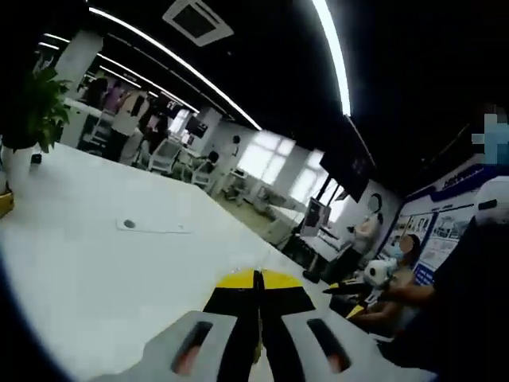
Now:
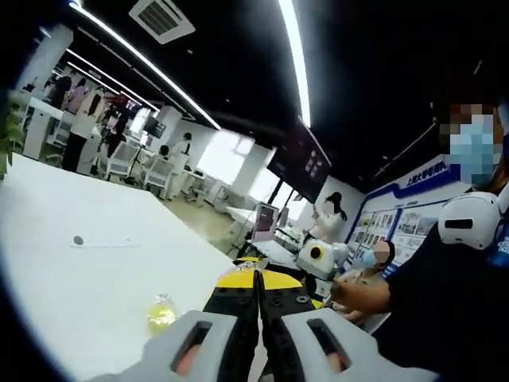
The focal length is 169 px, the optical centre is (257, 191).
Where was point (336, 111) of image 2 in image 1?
[374, 111]
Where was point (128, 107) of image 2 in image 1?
[169, 107]
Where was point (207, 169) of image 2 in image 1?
[248, 169]
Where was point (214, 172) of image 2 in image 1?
[255, 172]
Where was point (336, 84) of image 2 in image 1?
[374, 84]
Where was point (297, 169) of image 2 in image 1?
[344, 167]
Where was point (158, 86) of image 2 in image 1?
[197, 87]
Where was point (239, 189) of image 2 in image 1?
[280, 190]
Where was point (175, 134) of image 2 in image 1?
[216, 134]
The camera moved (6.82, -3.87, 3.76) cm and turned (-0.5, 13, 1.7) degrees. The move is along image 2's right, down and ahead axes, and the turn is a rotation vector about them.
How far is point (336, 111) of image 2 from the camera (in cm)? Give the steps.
Match in image 1: (374, 111)
Lens distortion: too large to triangulate
Estimated depth ≈ 237.1 cm
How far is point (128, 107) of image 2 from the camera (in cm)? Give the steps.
Match in image 1: (169, 107)
Lens distortion: too large to triangulate
Estimated depth ≈ 214.0 cm
